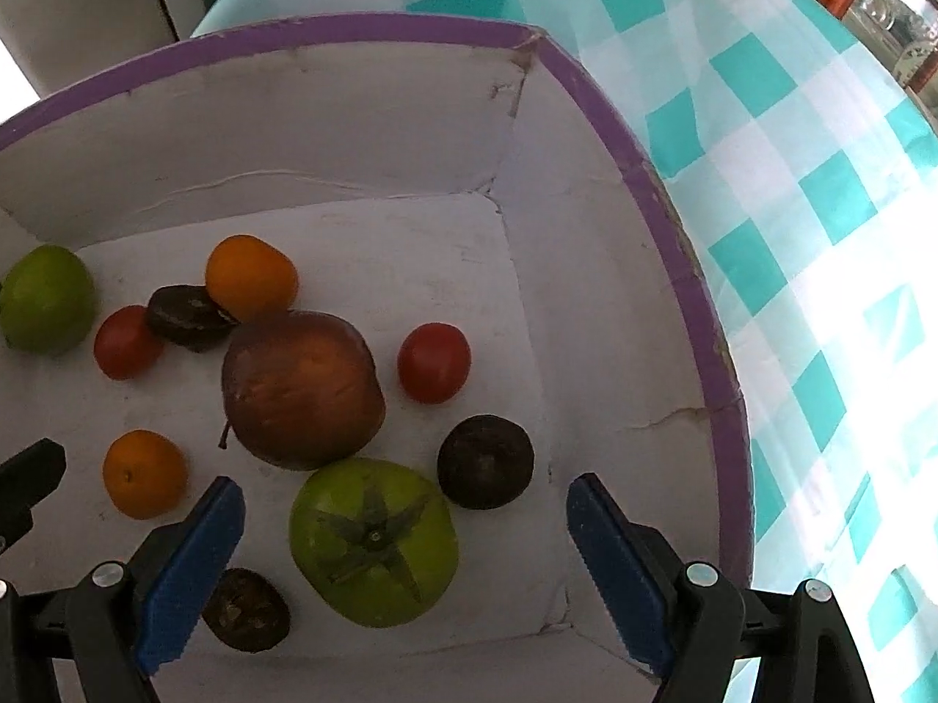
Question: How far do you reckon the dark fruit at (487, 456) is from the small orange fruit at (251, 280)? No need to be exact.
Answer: That's roughly 13 cm.

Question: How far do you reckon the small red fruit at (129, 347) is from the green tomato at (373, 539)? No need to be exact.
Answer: That's roughly 15 cm.

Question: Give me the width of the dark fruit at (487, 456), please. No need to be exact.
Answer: 4 cm

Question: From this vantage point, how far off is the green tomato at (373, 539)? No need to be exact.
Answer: Somewhere near 14 cm.

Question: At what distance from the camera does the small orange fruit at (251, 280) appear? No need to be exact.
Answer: I'd say 19 cm.

